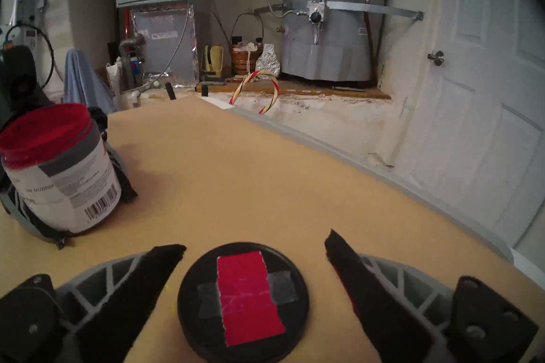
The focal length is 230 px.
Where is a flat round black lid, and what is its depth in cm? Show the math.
Pixel: (243, 305)
Edge pixels: (178, 292), (306, 321)
Size in pixels = √((306 − 178)² + (321 − 292)²) = 131 px
Physical size ≈ 7.1 cm
Distance = focal length × physical size / size in pixels = 230 × 7.1 / 131 = 12.5 cm
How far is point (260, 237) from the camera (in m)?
0.168
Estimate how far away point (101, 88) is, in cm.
98.4
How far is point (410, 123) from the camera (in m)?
1.156
